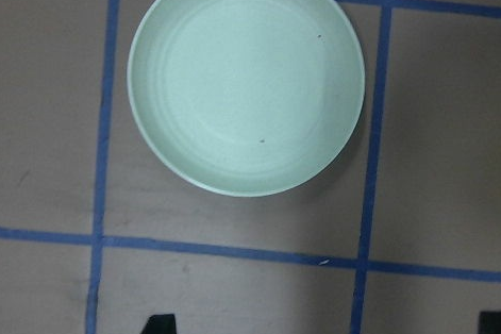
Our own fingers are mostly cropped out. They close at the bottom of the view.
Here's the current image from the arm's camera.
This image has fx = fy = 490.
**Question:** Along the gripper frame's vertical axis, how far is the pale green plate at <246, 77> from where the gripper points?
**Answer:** up: 9.0 cm

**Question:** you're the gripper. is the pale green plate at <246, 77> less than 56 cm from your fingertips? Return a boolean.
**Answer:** true

